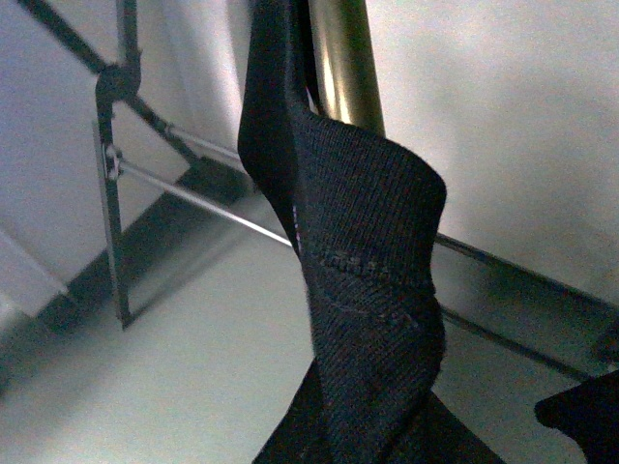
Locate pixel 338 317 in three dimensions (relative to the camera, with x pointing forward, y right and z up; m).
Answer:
(0.066, 0.005, -0.014)

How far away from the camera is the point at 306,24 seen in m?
0.111

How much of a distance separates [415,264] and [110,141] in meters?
1.023

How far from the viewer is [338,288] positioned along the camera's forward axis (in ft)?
0.217

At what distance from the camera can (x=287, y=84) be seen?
10.5cm

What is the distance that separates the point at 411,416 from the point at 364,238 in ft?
0.097

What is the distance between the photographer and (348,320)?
6.5 centimetres

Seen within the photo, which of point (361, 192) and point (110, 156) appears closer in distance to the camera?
point (361, 192)

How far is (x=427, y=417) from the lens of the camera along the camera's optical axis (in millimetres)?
61

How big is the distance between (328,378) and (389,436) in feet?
0.043

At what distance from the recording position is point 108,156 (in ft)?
3.080

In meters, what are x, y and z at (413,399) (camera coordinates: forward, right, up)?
(0.063, 0.017, -0.027)

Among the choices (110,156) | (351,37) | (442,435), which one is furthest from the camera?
(110,156)

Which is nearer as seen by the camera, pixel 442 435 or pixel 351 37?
pixel 442 435

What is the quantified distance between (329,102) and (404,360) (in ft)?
0.211

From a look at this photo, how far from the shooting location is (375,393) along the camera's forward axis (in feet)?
0.209

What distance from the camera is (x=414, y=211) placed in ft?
0.219

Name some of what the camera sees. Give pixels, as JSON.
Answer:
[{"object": "hanger", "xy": [343, 58]}]
